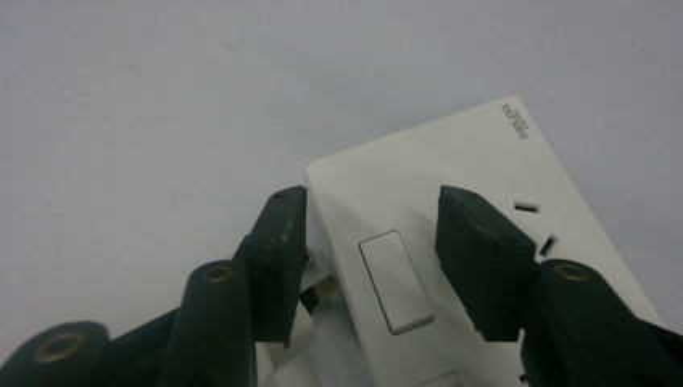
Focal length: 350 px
Which of the point at <128, 292> and the point at <640, 66> is the camera farther from? The point at <640, 66>.
Give the depth of the point at <345, 210> relative to the camera. Approx. 11.7 cm.
If you measured from the camera, would the point at <445, 42> or the point at <347, 178> be closer? The point at <347, 178>.
Please tell me the depth of the point at <281, 145> as seen from the camera. Approx. 15.5 cm.
